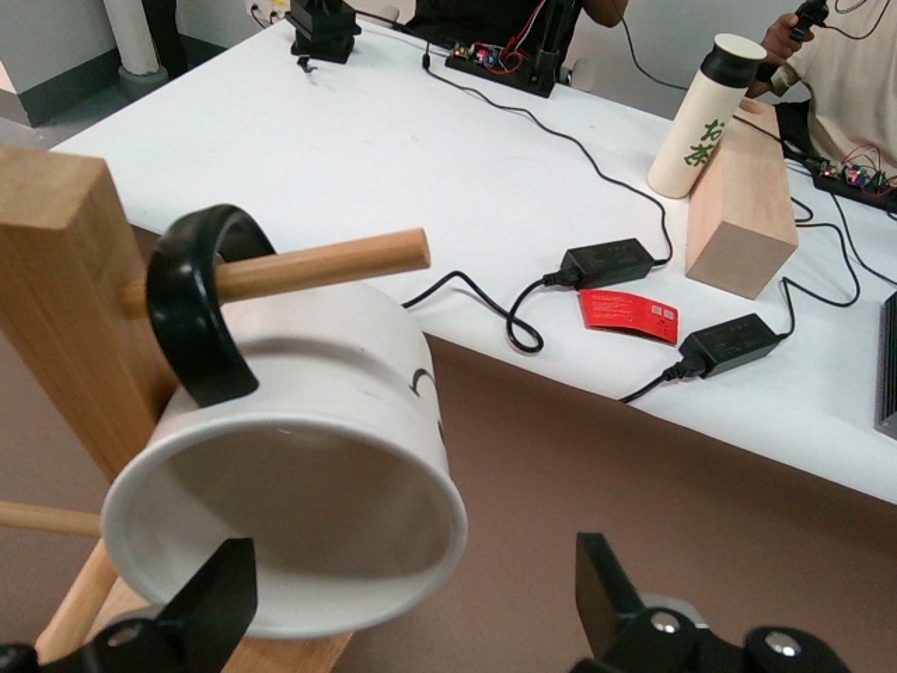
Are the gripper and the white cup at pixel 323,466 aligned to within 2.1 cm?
no
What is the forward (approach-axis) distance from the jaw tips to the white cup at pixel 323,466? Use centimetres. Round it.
4 cm
